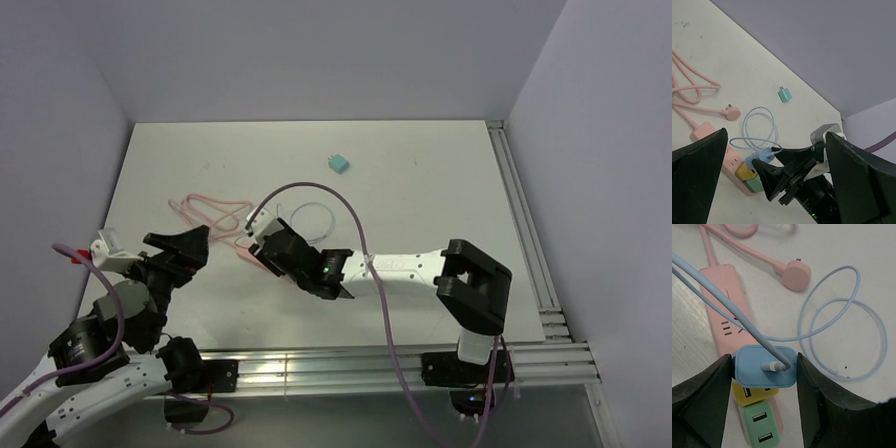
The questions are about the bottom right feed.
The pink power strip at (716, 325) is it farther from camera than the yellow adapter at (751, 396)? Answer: yep
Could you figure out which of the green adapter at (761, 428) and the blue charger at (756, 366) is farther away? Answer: the green adapter
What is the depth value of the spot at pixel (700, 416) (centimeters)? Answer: 8.0 centimeters
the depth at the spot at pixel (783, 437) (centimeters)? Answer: 25.8 centimeters
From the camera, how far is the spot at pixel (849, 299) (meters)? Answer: 0.314 meters
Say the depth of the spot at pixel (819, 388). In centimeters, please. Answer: 9.0 centimeters
